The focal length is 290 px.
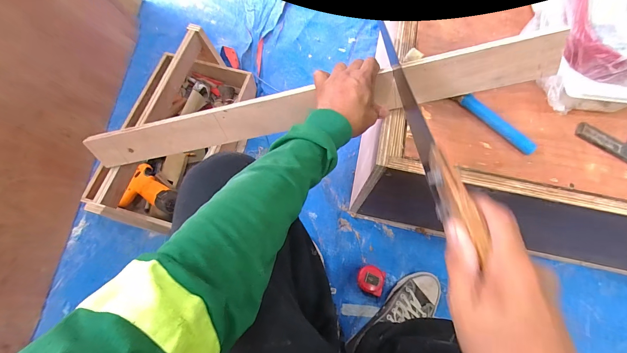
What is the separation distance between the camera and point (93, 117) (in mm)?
796

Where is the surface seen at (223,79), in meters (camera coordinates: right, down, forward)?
(-0.261, -0.279, 0.828)

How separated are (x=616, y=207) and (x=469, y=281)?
0.402 meters

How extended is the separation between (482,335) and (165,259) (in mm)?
250

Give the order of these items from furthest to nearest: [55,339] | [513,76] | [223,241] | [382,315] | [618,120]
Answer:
1. [382,315]
2. [618,120]
3. [513,76]
4. [223,241]
5. [55,339]

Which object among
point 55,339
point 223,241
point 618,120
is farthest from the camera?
point 618,120

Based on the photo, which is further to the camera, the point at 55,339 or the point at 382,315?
the point at 382,315

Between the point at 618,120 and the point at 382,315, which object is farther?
the point at 382,315

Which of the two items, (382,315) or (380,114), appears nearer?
(380,114)

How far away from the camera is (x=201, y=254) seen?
0.239 m

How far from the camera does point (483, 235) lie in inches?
9.52

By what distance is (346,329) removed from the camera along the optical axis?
0.661 meters

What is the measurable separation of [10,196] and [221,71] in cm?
55.0

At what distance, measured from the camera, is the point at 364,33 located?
954 mm

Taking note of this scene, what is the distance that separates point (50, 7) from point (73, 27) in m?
0.058

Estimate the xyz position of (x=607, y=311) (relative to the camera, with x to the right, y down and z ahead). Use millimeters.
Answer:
(710, 326, 693)

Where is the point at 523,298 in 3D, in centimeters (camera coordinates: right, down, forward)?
(15.0, 8.7, 20.4)

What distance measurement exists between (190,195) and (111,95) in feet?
2.375

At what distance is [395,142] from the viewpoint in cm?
46.8

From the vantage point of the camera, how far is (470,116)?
0.480 meters

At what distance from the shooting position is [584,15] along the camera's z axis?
424 mm

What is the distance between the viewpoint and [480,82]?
446mm

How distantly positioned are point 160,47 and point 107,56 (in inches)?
5.98
